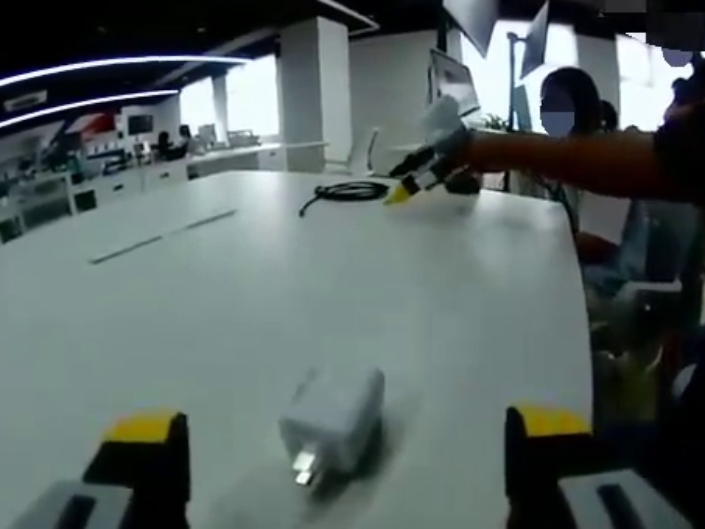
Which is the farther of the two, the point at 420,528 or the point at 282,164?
the point at 282,164

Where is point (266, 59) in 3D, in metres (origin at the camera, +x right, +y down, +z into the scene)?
(-1.606, -3.930, 5.267)

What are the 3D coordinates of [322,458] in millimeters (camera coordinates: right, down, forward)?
(-12, 83, 123)

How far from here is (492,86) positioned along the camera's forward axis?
3.955 m

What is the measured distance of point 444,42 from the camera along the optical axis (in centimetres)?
85.3

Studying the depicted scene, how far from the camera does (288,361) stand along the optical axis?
21.1 cm

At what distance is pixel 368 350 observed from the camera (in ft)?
0.725

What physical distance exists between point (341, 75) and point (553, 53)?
316.0cm

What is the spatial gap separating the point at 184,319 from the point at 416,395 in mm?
201

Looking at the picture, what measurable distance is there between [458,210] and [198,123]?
708.7 cm

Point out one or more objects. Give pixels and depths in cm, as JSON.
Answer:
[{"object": "white adapter", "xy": [333, 422], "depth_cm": 12.2}]

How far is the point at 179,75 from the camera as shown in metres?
5.694

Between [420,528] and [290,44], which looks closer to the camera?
[420,528]

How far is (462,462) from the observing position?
13.3 cm

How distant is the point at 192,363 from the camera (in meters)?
0.206

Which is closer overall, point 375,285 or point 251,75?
point 375,285

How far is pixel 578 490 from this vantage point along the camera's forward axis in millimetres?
101

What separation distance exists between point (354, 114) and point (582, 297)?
5779 millimetres
